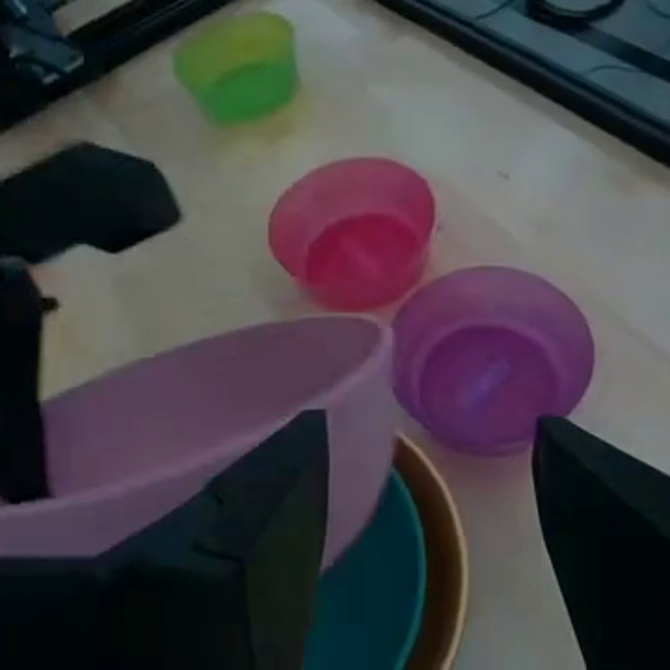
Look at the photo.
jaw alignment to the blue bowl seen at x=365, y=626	1.1 centimetres to the left, 14.2 centimetres down
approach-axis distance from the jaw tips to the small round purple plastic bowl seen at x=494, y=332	28.4 centimetres
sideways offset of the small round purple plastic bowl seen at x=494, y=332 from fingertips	7.4 centimetres to the right
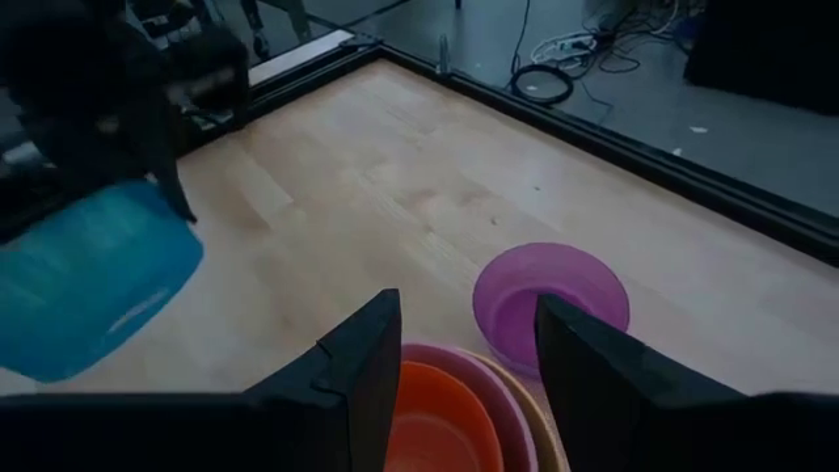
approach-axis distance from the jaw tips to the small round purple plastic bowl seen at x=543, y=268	25.4 centimetres
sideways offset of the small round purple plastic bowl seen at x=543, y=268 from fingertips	9.8 centimetres to the right
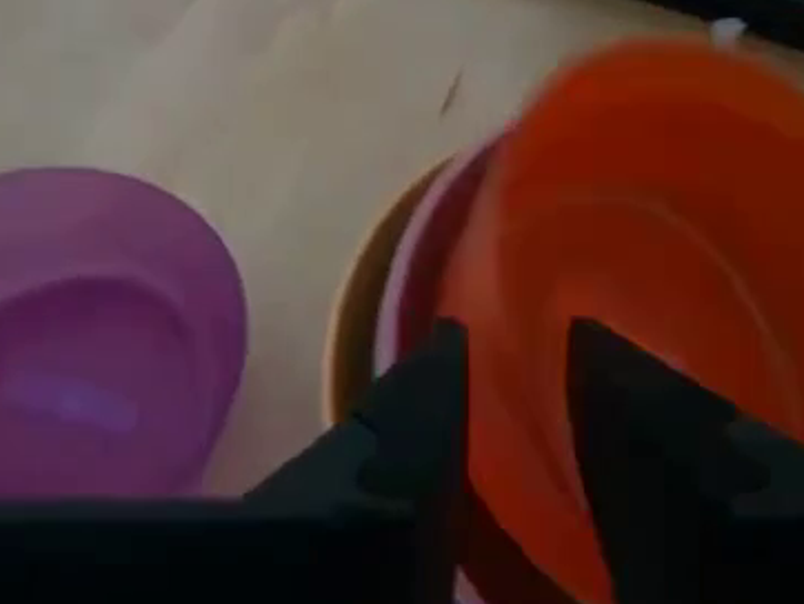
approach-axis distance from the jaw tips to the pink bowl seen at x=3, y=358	11.0 centimetres
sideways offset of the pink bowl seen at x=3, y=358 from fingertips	16.1 centimetres to the left
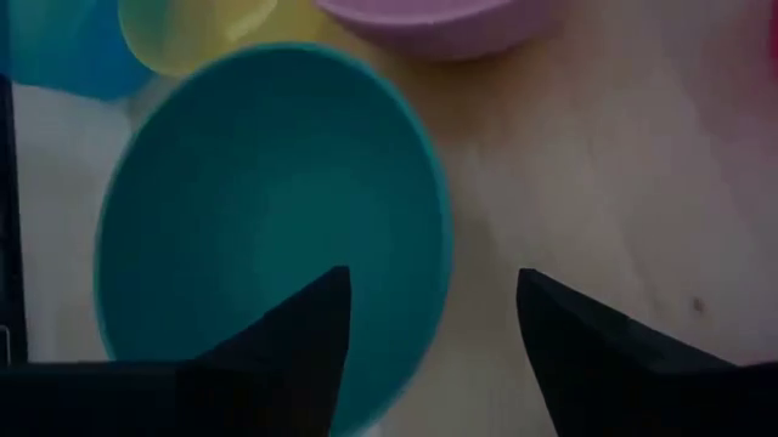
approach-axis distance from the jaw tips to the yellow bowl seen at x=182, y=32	19.9 centimetres
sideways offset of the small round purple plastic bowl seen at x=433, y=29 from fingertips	0.4 centimetres to the right
